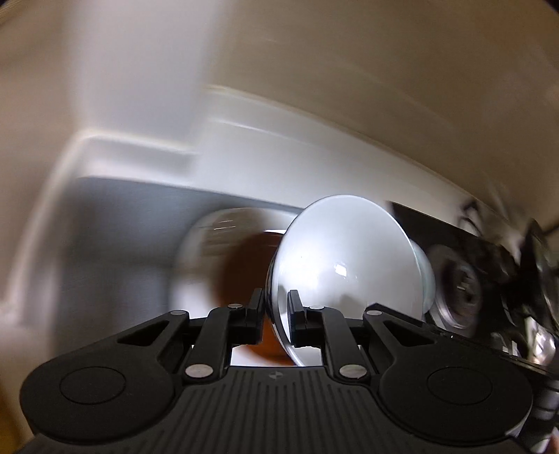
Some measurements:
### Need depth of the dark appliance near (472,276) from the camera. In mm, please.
427 mm or so.

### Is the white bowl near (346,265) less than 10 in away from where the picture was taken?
Yes

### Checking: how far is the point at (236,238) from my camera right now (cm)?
Estimated at 28.7 cm.

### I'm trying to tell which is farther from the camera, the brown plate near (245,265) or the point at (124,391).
That's the brown plate near (245,265).

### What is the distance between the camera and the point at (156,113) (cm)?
24.3 cm or so.

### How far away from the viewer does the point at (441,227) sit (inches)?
The camera is 20.2 in from the point at (441,227).

